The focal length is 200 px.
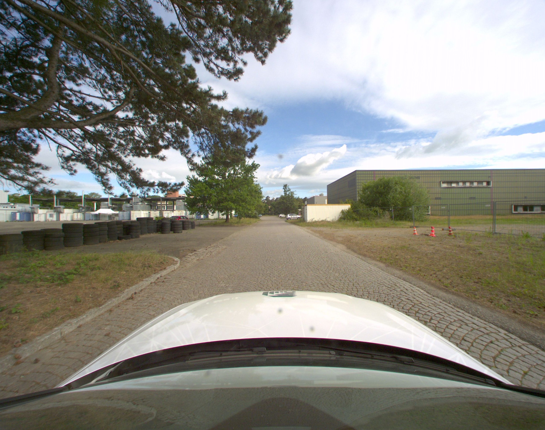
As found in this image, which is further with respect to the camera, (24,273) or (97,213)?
(97,213)

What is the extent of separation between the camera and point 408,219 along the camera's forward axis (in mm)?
25614

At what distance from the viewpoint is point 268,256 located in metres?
7.53

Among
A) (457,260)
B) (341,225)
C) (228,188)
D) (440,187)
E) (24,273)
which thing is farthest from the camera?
(440,187)

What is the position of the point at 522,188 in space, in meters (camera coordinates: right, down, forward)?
(52.33, -5.23, 43.37)

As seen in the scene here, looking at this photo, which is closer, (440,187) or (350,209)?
(350,209)

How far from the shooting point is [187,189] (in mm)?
28703

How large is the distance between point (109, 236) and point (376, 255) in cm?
1430

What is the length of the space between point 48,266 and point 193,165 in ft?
16.8

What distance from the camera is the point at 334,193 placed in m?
58.0

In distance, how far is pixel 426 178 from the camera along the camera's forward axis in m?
42.9

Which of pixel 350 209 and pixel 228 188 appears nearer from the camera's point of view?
pixel 350 209

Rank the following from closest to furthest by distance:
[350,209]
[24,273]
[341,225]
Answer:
[24,273] → [341,225] → [350,209]

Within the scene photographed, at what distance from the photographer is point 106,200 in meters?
66.7

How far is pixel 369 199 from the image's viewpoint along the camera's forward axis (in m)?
29.4

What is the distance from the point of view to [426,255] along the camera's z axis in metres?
7.22

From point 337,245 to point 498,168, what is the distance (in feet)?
185

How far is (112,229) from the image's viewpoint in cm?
1223

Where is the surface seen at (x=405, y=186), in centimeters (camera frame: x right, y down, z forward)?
(1713, -353, 2707)

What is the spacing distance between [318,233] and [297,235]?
2015 millimetres

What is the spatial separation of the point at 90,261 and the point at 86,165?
9.57m

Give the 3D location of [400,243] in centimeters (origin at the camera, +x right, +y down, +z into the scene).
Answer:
(603, 141, 990)

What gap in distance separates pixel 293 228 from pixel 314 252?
13.7 metres
